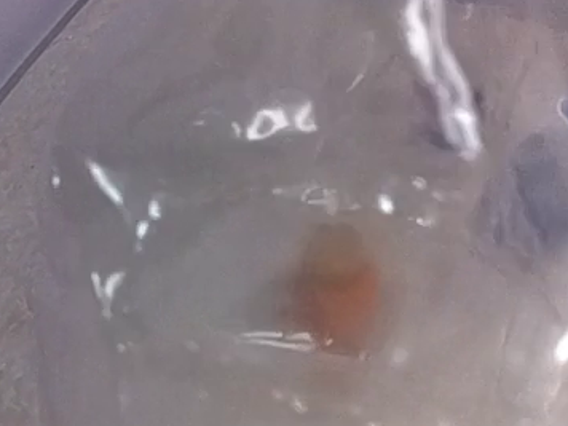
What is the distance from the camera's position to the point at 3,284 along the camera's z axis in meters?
0.486

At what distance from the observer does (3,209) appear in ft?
1.780

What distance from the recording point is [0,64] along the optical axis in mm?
677

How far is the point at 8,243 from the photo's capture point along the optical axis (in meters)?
0.516

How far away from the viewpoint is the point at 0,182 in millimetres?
566
